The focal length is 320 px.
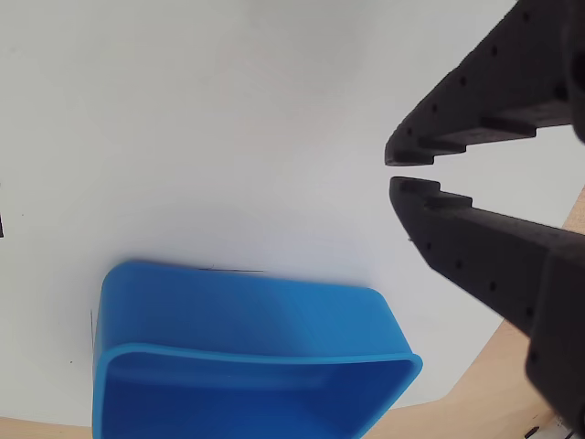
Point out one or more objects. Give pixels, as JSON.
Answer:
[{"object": "bin", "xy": [256, 352]}]

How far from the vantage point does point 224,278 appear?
26.2 centimetres

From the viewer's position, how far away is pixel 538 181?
0.282 meters

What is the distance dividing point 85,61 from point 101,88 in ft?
0.050

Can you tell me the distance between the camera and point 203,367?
343 millimetres

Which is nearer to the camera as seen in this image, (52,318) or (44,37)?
(44,37)

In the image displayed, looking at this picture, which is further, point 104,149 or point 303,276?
point 303,276

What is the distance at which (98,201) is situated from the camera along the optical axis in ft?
0.747

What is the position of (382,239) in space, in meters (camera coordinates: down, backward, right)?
(-0.001, -0.290, 0.106)

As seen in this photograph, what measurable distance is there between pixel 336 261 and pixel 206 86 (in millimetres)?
182

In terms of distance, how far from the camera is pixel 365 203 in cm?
26.6

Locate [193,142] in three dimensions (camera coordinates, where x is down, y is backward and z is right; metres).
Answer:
(-0.067, -0.217, -0.050)

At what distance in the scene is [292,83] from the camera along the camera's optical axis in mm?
208

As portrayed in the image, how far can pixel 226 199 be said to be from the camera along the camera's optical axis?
0.799 ft

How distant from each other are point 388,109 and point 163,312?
214 millimetres

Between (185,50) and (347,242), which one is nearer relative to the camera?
(185,50)

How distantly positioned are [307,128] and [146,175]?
11.8 cm

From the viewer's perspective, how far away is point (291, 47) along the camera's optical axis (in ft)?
0.644
